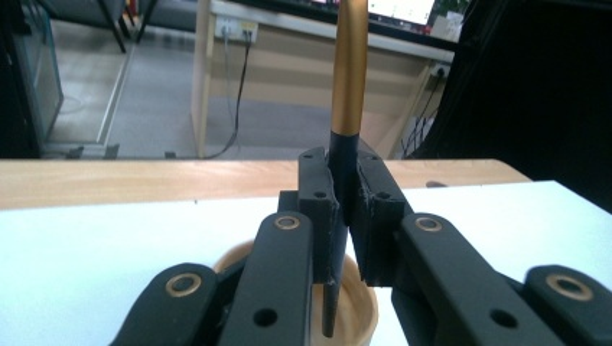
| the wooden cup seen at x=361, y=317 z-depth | 0.143 meters. |
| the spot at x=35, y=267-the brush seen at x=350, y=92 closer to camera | The brush seen at x=350, y=92. |
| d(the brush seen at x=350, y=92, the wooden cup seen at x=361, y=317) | 0.106 meters. |
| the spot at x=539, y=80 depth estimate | 1.110 meters. |
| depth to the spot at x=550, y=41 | 1.080 meters. |
